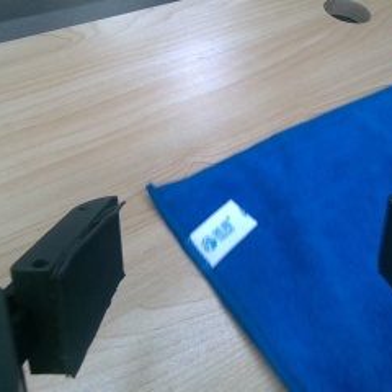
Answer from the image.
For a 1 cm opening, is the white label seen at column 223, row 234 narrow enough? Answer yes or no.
no

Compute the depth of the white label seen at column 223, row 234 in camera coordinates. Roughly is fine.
19 cm

